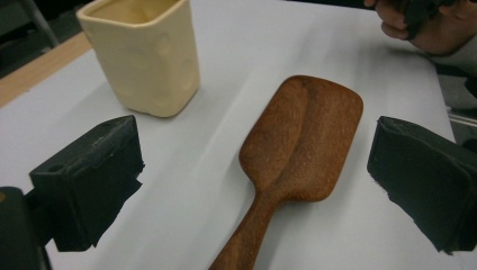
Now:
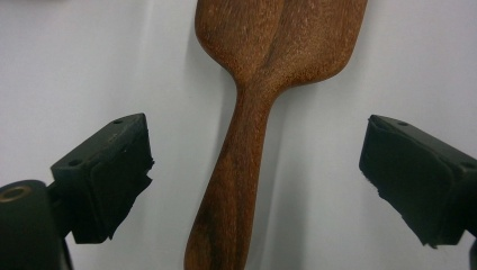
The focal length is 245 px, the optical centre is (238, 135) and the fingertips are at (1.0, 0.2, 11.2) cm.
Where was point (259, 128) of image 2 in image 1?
[264, 221]
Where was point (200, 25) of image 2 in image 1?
[243, 153]
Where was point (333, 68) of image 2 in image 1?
[319, 195]
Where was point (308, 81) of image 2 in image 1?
[302, 200]
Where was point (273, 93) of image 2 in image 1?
[277, 202]
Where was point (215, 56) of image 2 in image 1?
[246, 171]
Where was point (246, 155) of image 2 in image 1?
[251, 237]
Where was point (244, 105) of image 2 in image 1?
[257, 204]
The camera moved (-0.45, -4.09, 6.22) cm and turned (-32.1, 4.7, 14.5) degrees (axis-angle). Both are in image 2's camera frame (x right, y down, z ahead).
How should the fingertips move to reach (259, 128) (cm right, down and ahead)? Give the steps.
Same point in image 1: (264, 221)
Lens distortion: small
Corrected for the turn = (264, 221) rotated by (32.1, -4.7, -14.5) degrees = (246, 74)
Shift in y = 74 - 128 = -54 px
Pixels from centre = 74 - 135 = -61 px
Depth = (focal length · move down - pixels from centre · move ahead) / shift = (245 · (-4.09) - (-61) · 6.22) / (-54) = (-1002.05 - (-379.42)) / (-54) = -622.63 / (-54) = 11.5 cm
Right of the camera = (x - centre x) · depth / focal length = (259 - 238) · 11.5 / 245 = 1.0 cm
Down from the camera = (y - centre y) · depth / focal length = (128 - 135) · 11.5 / 245 = -0.3 cm
From the fingertips = (right, down, depth) - fingertips = (1.0, -0.3, 11.5) - (1.0, 0.2, 11.2) = (0.0, -0.5, 0.3) cm
Between the fingers? yes
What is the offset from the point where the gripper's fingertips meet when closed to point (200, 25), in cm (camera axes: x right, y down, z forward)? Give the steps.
Same point in image 1: (243, 153)
Lens distortion: small
Corrected for the turn = (243, 153) rotated by (32.1, -4.7, -14.5) degrees = (208, 7)
Shift in y = 7 - 25 = -18 px
Pixels from centre = 7 - 135 = -128 px
Depth = (focal length · move down - pixels from centre · move ahead) / shift = (245 · (-4.09) - (-128) · 6.22) / (-18) = (-1002.05 - (-796.16)) / (-18) = -205.89 / (-18) = 11.4 cm
Right of the camera = (x - centre x) · depth / focal length = (200 - 238) · 11.4 / 245 = -1.8 cm
Down from the camera = (y - centre y) · depth / focal length = (25 - 135) · 11.4 / 245 = -5.1 cm
From the fingertips = (right, down, depth) - fingertips = (-1.8, -5.1, 11.4) - (1.0, 0.2, 11.2) = (-2.8, -5.3, 0.2) cm
Between the fingers? no
